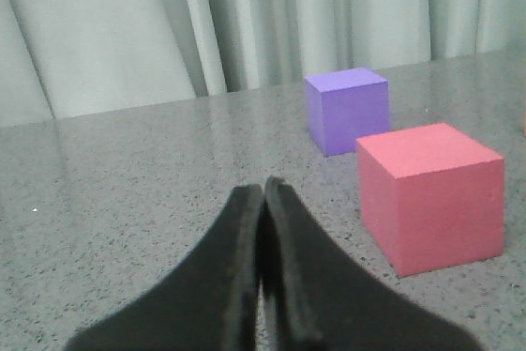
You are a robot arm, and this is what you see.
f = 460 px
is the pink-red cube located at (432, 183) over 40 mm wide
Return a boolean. true
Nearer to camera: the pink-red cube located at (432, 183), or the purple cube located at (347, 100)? the pink-red cube
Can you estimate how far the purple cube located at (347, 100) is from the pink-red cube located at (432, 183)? 166 mm
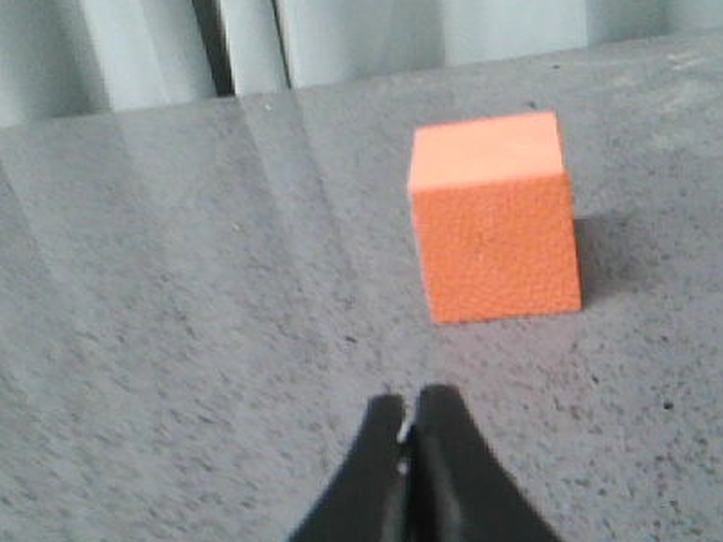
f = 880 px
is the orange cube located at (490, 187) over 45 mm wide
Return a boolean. true
